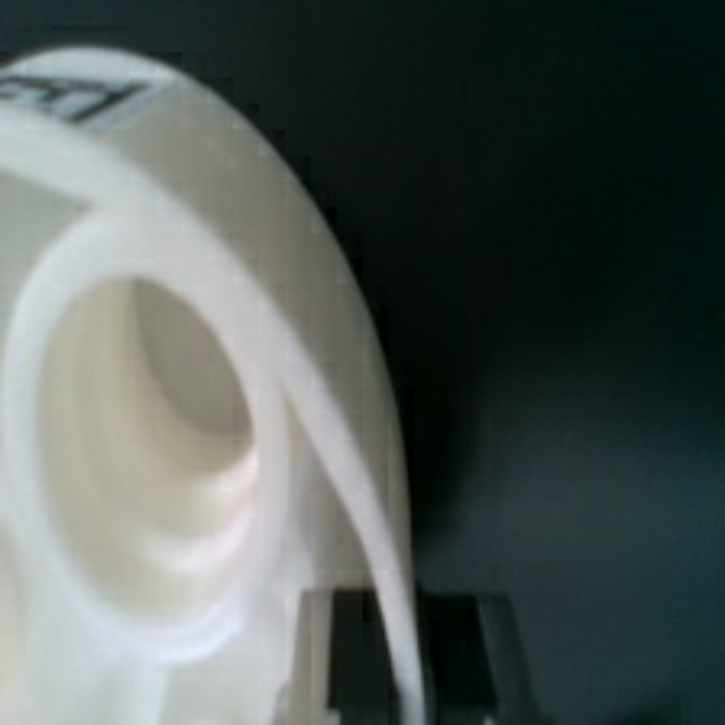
estimated depth of the spot at pixel column 137, row 33 (centimetres):
7.8
camera depth of the spot at pixel column 470, row 105 (centimetres):
7.9
larger camera distance the spot at pixel column 393, row 59 or the spot at pixel column 687, row 655:
spot at pixel column 687, row 655
depth of the spot at pixel column 487, row 237 (centimetres):
8.3
the spot at pixel column 500, row 409 depth from viewpoint (centimetres):
9.0
measured distance the spot at pixel column 137, row 33 to the spot at pixel column 487, row 237 (centimetres):
5.7
the spot at pixel column 629, row 571 range from camera (centimetres):
9.7
